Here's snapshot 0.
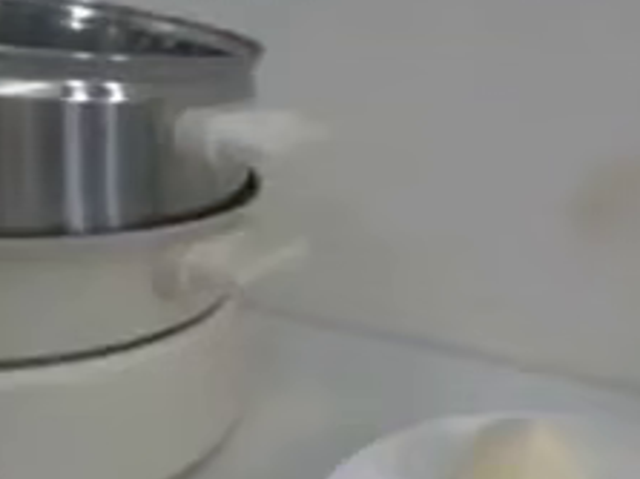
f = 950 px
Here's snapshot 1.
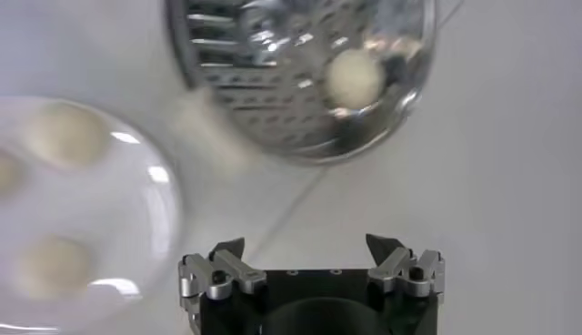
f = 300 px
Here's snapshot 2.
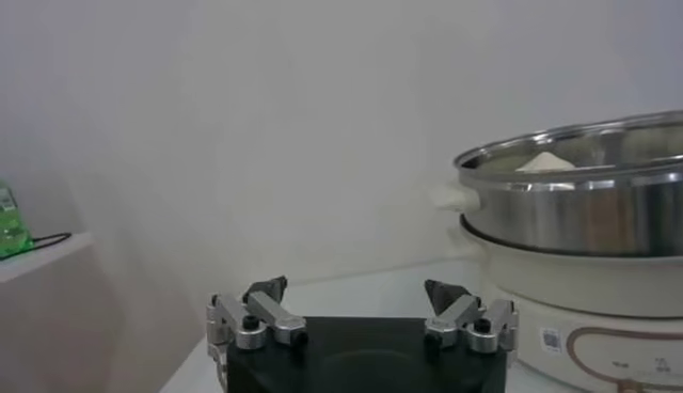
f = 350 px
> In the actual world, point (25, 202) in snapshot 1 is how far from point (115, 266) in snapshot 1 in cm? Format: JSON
{"answer_cm": 14.2}
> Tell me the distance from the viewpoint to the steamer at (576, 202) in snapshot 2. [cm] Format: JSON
{"answer_cm": 27.2}
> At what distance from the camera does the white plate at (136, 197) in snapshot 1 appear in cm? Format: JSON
{"answer_cm": 43.4}
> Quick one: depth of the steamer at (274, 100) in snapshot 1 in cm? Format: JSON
{"answer_cm": 36.0}
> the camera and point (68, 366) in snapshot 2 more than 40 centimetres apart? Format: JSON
{"answer": true}
